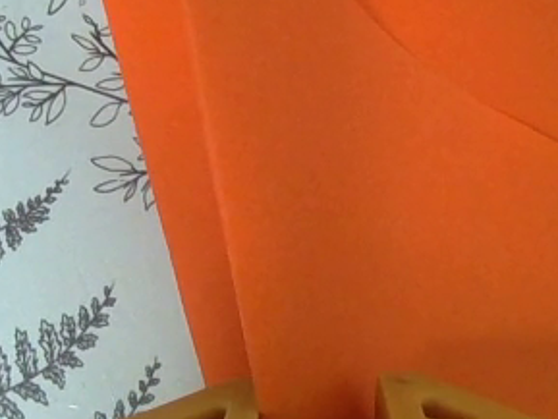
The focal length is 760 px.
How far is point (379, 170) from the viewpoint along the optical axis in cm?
10.4

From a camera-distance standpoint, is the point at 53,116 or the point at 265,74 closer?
the point at 265,74

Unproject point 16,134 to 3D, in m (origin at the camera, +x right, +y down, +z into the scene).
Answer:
(-0.040, -0.012, 0.117)

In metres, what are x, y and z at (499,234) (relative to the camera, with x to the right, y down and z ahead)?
(0.031, 0.003, 0.106)

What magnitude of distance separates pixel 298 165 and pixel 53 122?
0.042m

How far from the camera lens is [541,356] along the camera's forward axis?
0.106 metres

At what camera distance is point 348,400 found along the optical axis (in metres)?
0.098

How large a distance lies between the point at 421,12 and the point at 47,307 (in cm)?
6.9

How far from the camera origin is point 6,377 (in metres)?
0.114

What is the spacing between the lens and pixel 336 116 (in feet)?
0.336

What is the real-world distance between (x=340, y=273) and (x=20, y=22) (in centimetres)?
6.4

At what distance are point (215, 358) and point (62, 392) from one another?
0.022 m

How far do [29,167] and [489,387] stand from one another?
0.243 ft

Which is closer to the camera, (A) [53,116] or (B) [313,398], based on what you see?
(B) [313,398]

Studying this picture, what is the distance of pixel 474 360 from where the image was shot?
105 millimetres

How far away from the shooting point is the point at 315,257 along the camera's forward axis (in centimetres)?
9.9

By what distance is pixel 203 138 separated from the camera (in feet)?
0.370

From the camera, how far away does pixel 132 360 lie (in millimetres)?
113

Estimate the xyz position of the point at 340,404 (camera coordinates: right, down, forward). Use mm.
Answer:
(8, 24, 98)

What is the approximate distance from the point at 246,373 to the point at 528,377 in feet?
0.129
